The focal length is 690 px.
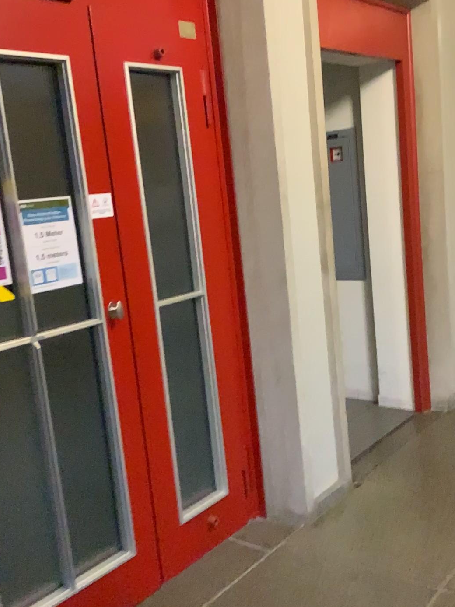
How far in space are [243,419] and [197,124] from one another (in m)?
1.26

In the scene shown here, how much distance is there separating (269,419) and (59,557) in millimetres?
1052

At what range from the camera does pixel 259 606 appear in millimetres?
2488

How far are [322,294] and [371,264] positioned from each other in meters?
1.32

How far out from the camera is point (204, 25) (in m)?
2.77

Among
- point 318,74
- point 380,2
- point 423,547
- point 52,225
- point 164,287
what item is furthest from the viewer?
point 318,74

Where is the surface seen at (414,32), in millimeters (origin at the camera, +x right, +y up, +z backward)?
(1053, 1533, -3869)

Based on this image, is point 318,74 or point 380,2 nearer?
point 380,2

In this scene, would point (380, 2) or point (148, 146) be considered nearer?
point (148, 146)

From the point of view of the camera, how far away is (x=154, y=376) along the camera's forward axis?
255cm

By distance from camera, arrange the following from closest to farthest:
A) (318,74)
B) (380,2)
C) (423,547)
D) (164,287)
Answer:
(423,547), (164,287), (380,2), (318,74)

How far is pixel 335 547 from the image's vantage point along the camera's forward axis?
283cm

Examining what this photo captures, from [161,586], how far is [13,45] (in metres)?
1.97

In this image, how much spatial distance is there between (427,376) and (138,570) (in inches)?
94.3

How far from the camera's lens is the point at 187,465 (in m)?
2.93

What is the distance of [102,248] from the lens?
243 centimetres

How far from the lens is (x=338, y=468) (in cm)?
329

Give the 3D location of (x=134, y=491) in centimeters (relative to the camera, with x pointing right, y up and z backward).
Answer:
(-34, -69, -256)

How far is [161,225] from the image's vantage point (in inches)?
122

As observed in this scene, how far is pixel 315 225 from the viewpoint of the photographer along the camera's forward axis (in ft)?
10.1

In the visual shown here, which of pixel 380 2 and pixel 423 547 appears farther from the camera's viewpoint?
pixel 380 2

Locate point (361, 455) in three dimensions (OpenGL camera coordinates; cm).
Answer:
(72, -82, -373)

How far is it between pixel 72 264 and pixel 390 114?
95.2 inches
